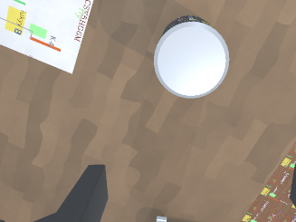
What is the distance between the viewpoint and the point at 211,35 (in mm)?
305

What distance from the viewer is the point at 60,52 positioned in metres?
0.437

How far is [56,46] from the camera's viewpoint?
0.435 m

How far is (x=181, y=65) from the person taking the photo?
317mm

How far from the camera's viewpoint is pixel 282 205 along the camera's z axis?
1.287m
